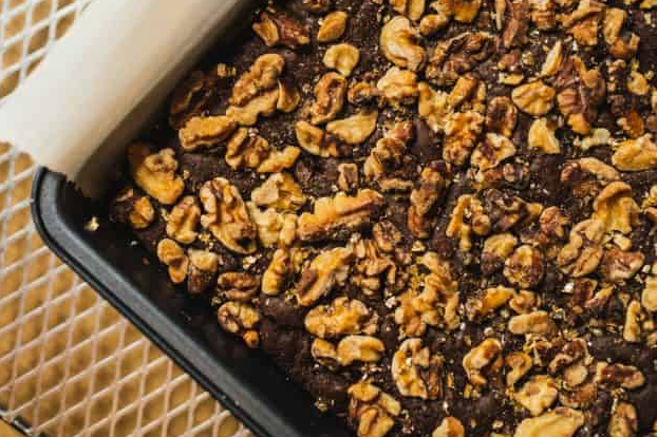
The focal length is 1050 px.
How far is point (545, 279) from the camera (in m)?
0.351
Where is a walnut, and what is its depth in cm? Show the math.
Pixel: (338, 215)
Edge pixels: (297, 231), (383, 197)
Span in pixels = √((383 − 297)² + (231 − 197)²) = 92 px
Actual span ≈ 3.1 cm
Distance from the camera = focal length × actual span ÷ span in pixels = 1050 × 3.1 ÷ 92 = 35.4 cm
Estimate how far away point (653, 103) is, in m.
0.353
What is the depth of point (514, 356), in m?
0.348
